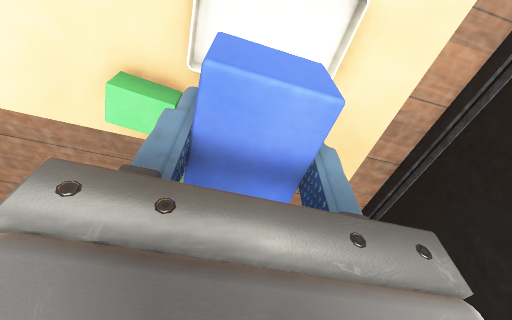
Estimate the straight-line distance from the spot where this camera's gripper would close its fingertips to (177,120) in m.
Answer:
0.05

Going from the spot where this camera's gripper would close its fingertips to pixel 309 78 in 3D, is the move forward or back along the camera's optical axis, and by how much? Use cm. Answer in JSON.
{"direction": "back", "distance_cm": 4.6}

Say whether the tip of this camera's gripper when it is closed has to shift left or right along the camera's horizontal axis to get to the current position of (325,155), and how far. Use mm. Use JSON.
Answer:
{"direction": "right", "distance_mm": 36}

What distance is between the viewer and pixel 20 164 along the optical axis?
1.48 meters

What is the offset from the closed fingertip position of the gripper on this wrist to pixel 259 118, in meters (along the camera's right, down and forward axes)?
(0.004, 0.009, -0.049)

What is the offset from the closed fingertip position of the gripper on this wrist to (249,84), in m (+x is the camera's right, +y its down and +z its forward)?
(0.001, -0.002, -0.058)

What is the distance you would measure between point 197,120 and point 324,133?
5.3 centimetres

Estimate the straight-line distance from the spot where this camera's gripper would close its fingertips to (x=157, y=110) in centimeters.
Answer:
22.0

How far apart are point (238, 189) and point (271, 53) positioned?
0.220ft

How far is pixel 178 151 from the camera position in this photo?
9.4 centimetres

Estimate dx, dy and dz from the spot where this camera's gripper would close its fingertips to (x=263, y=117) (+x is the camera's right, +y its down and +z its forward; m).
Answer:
(0.006, 0.009, -0.050)

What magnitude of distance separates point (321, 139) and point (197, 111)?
0.174 feet

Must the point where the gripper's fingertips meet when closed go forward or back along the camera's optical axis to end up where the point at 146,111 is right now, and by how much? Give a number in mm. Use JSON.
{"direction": "forward", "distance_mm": 177}

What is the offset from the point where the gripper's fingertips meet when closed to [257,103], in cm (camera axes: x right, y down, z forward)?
(0.4, 0.4, -5.4)

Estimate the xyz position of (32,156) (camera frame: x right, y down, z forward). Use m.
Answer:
(-1.286, -0.020, 1.442)

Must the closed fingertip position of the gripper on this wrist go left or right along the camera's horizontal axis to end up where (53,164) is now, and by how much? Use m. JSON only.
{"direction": "left", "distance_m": 0.045}

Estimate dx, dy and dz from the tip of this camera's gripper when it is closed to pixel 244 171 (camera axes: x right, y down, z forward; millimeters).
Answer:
(-2, 31, -31)

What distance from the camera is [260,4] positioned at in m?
0.29

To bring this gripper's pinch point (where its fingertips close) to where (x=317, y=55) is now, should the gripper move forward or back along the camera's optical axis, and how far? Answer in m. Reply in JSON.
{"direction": "forward", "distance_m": 0.174}

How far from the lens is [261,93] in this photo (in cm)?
9.4
